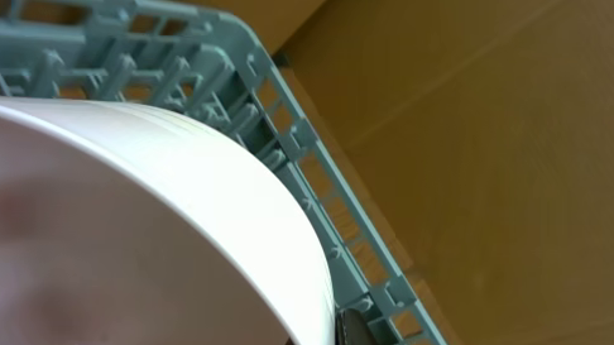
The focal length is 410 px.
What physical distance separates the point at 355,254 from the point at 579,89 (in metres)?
0.324

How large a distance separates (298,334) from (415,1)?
0.551m

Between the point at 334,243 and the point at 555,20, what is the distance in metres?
0.359

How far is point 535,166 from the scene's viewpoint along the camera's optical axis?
503 mm

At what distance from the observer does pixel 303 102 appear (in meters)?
0.644

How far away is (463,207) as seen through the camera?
56.7cm

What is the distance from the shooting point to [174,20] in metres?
0.391

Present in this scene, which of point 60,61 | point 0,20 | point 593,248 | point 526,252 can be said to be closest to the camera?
point 0,20

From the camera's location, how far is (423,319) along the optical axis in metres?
0.392

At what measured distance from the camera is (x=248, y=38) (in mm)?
445

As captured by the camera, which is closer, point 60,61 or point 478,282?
point 60,61

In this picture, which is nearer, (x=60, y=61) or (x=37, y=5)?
(x=37, y=5)

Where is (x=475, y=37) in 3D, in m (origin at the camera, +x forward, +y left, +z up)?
(0.507, -0.214, 0.171)

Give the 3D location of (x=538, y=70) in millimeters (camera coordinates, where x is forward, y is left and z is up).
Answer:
(477, -279, 123)

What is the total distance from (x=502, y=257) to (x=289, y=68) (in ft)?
1.403

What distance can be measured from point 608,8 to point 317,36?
14.54 inches

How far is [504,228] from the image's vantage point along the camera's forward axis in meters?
0.542

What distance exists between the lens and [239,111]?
463mm

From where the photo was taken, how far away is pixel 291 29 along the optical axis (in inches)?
23.25

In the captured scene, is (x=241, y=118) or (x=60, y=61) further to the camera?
(x=241, y=118)

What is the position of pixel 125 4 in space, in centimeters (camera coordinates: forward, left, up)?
(34.3, 14.6, 13.6)

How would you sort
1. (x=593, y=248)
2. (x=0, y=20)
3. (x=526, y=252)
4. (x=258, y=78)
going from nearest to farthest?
1. (x=0, y=20)
2. (x=258, y=78)
3. (x=593, y=248)
4. (x=526, y=252)

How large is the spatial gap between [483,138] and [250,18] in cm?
33.6
